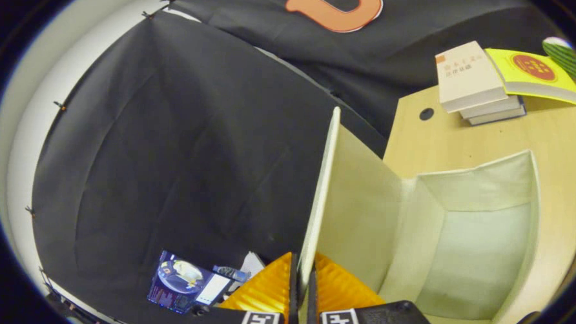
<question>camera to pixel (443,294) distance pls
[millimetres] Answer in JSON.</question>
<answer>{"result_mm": 230}</answer>
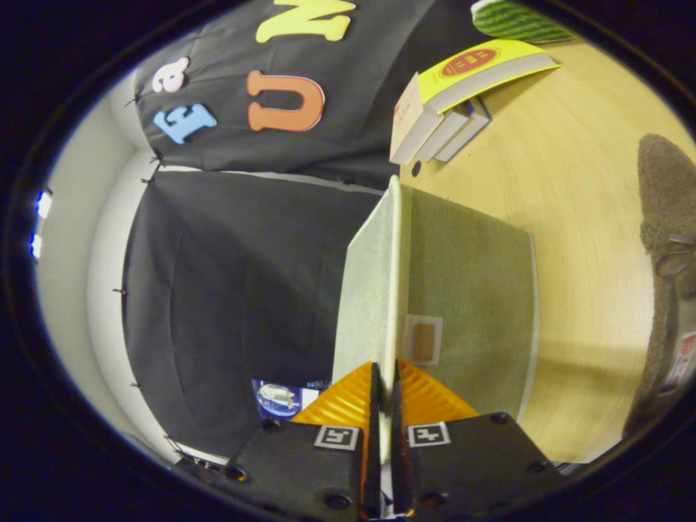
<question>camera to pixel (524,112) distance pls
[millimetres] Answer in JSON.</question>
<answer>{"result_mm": 224}</answer>
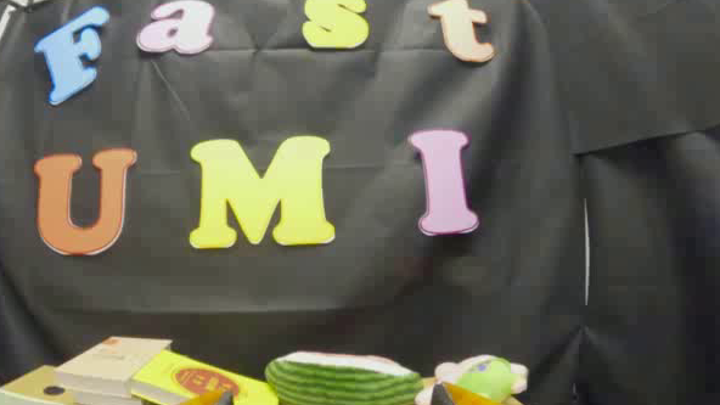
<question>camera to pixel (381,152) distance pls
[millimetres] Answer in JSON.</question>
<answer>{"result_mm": 1075}</answer>
